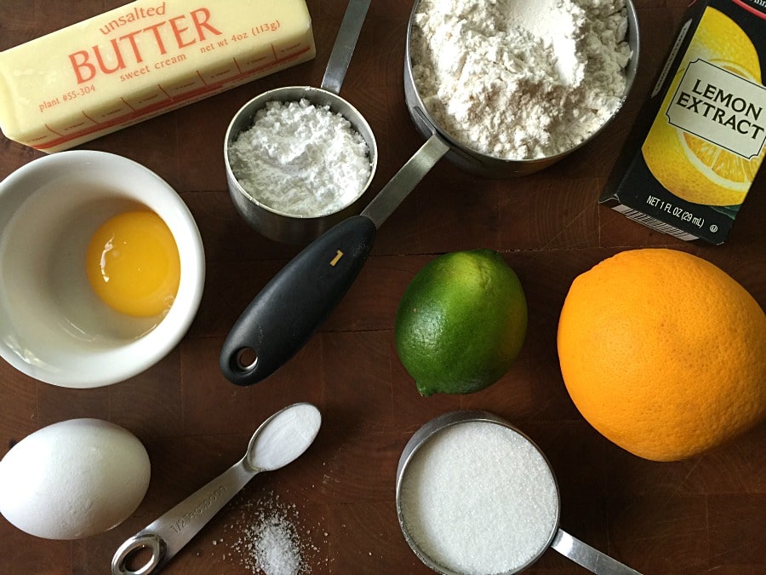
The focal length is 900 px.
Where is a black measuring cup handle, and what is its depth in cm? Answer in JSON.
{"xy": [296, 302], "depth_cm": 32.3}
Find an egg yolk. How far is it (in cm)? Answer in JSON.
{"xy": [134, 264], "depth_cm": 36.0}
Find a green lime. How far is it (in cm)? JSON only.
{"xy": [460, 323], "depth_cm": 33.1}
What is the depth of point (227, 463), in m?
0.376
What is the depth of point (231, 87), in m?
0.374
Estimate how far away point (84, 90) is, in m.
0.349
